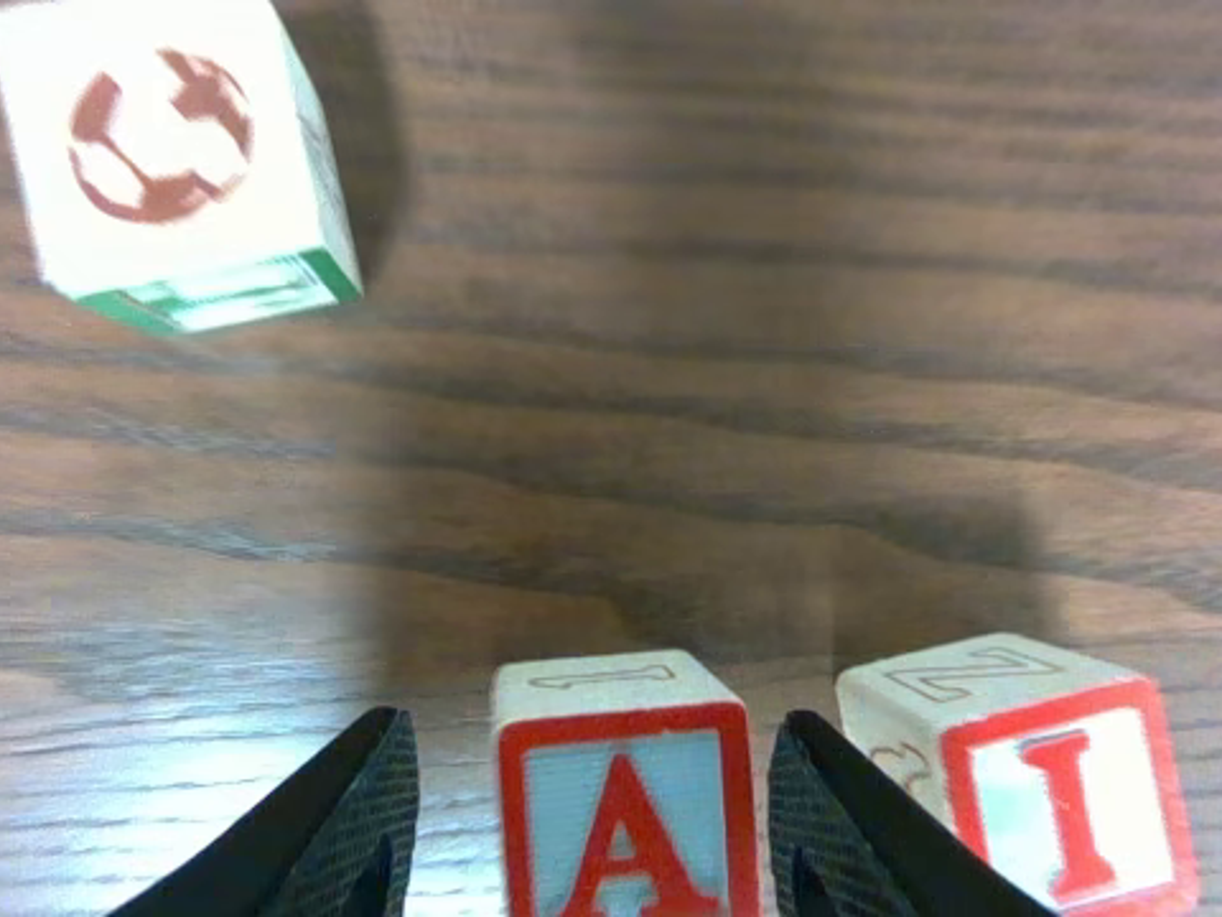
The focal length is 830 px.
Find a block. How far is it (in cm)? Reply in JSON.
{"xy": [622, 729], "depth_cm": 9.5}
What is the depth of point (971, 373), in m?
0.133
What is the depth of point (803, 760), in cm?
8.2
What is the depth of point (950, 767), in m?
0.098
